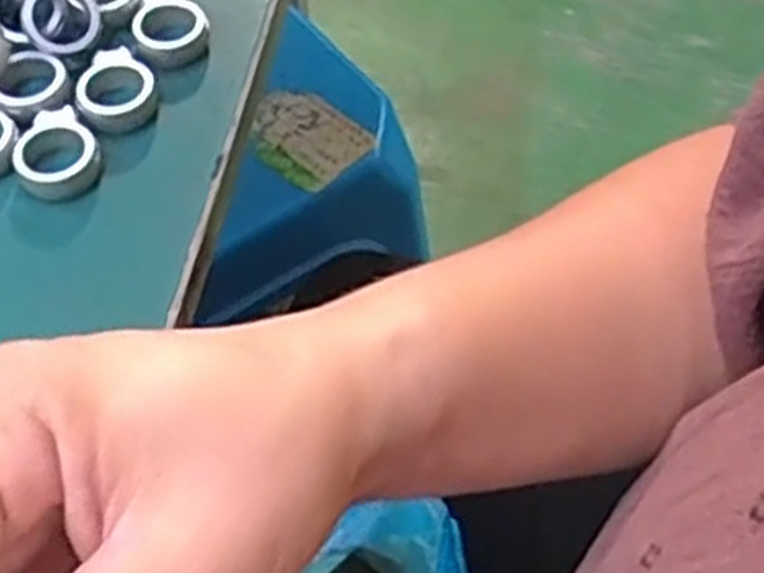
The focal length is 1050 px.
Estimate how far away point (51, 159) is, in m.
0.33
